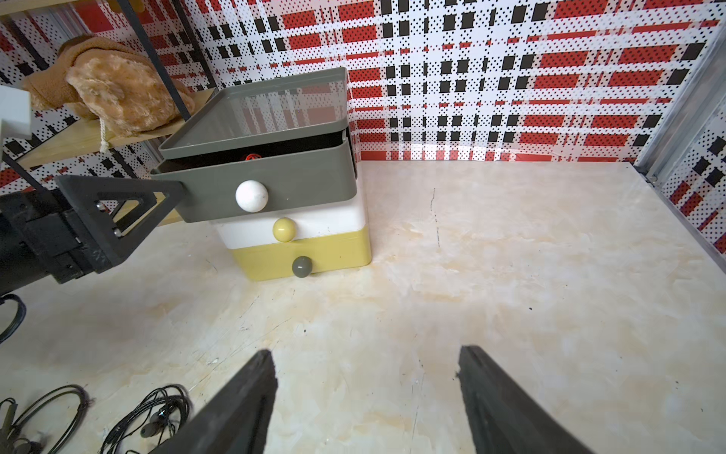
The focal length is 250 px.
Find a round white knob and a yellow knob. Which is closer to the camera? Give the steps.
Round white knob: at (250, 194), depth ≈ 26.2 cm
Yellow knob: at (283, 229), depth ≈ 31.0 cm
Depths: 26.2 < 31.0
Closer to the camera: round white knob
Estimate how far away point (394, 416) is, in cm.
26.2
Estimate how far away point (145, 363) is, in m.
0.335
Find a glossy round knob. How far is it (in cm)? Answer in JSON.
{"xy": [303, 263], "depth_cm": 36.0}
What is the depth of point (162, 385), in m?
0.312
